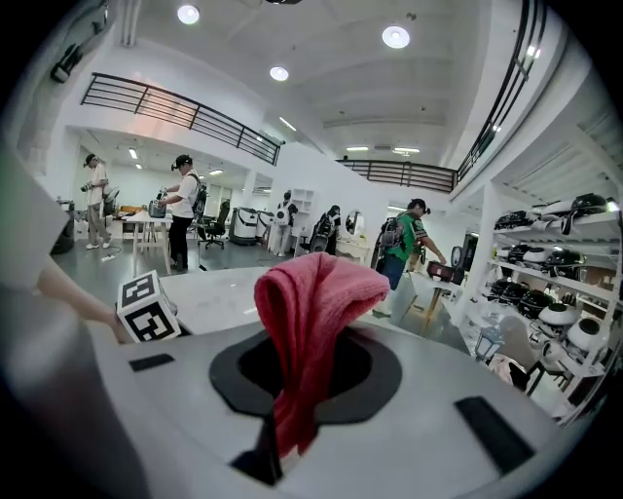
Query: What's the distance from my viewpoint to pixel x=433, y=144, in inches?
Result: Approx. 151.9 inches
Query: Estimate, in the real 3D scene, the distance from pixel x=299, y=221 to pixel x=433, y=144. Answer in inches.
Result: Approx. 226.4 inches
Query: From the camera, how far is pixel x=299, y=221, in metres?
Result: Approx. 4.057 metres
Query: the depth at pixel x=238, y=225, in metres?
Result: Approx. 3.723 metres
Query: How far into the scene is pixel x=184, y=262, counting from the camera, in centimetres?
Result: Approx. 179.1 centimetres
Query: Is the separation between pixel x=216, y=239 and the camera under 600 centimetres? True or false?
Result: True
